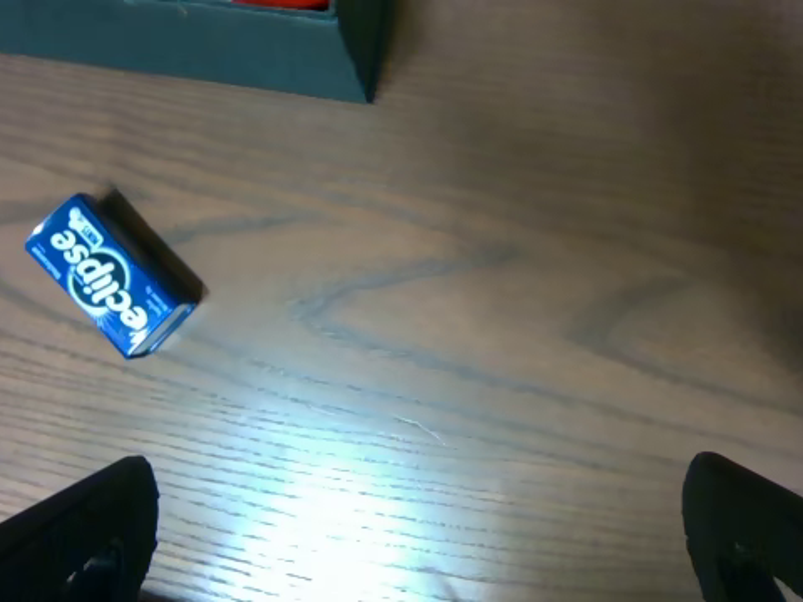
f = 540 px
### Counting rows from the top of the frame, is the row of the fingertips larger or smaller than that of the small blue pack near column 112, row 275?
Larger.

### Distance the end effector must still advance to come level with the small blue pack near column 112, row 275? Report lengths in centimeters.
Approx. 16.1 centimeters.

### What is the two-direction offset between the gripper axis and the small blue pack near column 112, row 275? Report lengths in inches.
Left: 5.6 inches, down: 0.9 inches.

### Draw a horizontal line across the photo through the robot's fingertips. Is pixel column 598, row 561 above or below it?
Below.

